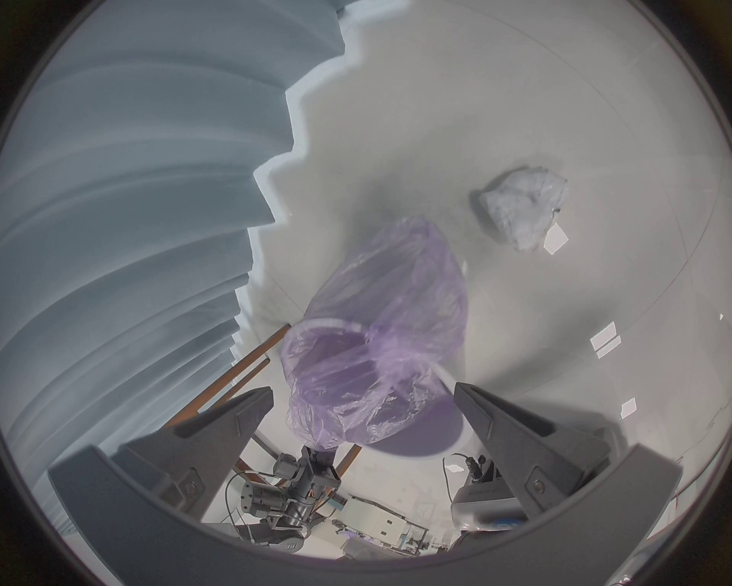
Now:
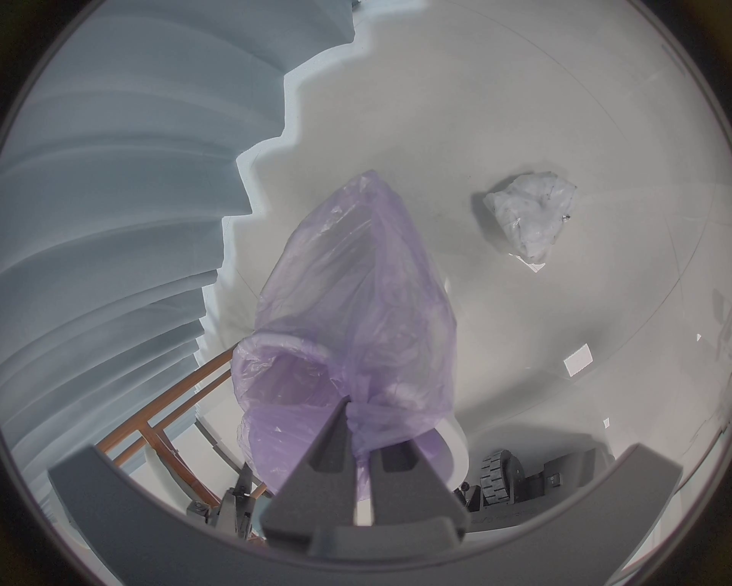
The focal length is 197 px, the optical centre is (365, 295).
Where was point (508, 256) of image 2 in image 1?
[505, 246]
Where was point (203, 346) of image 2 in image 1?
[239, 341]
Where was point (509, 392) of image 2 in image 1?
[515, 370]
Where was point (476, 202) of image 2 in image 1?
[473, 199]
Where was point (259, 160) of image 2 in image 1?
[274, 172]
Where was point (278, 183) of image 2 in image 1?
[295, 193]
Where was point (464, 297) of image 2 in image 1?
[468, 284]
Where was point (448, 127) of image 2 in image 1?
[443, 130]
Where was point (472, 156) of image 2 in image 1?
[467, 156]
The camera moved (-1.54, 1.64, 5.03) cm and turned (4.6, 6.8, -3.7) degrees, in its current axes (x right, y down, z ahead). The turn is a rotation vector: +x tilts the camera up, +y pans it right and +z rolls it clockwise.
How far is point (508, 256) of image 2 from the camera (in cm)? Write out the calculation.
Match in image 1: (505, 246)
Lens distortion: too large to triangulate
Depth by eye ≈ 25.2 cm
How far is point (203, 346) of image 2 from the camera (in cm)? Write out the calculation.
Match in image 1: (239, 341)
Lens distortion: too large to triangulate
Depth by eye ≈ 74.4 cm
